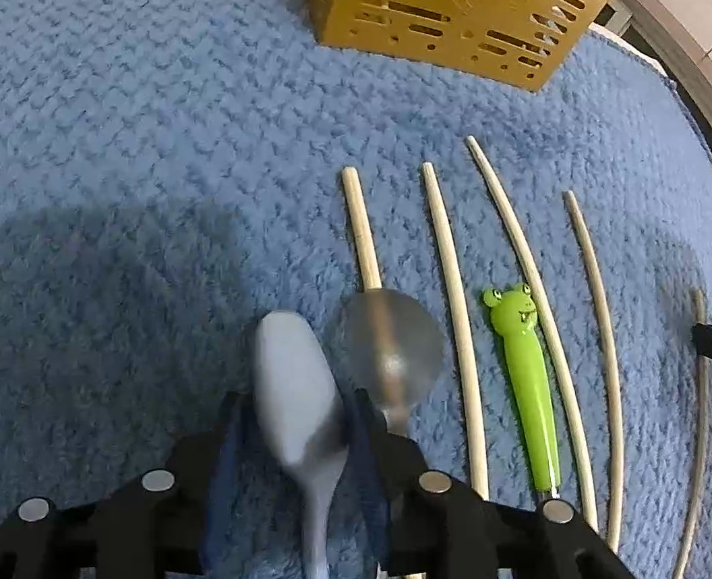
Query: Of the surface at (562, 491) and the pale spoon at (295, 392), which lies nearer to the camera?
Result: the pale spoon at (295, 392)
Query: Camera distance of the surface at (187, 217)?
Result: 13.6 cm
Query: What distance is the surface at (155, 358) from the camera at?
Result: 11.6 cm
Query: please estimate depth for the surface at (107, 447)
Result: 10.2 cm
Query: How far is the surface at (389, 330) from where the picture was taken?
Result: 13.4 cm
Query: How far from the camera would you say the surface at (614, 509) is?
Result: 14.7 cm
